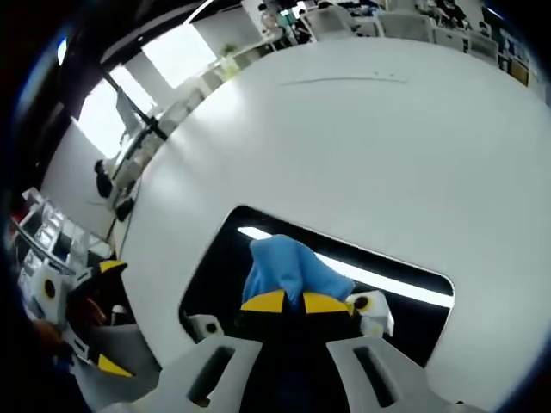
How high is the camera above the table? around 14.2 centimeters
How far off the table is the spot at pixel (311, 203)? around 0.0 centimeters
